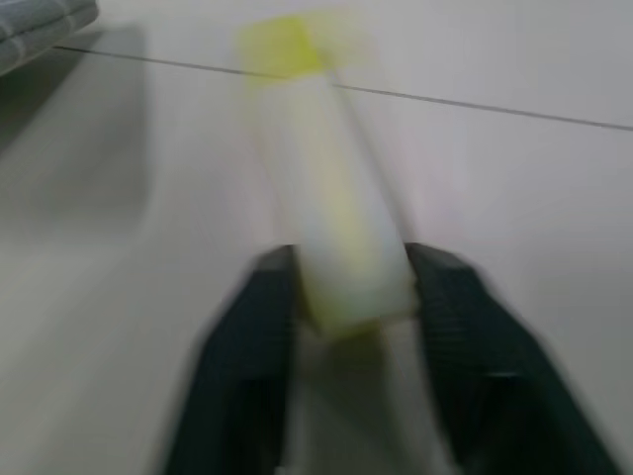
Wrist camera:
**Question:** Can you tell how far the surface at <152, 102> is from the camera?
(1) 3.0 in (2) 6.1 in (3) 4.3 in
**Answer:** 2

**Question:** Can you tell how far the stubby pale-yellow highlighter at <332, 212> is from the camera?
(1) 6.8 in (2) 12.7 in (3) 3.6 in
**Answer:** 3

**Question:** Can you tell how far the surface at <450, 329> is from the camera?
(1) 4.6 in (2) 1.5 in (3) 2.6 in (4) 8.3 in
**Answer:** 3

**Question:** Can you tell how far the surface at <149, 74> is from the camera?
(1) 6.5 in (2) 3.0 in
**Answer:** 1

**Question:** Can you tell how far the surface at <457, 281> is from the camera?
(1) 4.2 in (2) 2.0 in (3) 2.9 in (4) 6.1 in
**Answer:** 3

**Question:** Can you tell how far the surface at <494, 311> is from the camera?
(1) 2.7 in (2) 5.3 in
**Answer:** 1

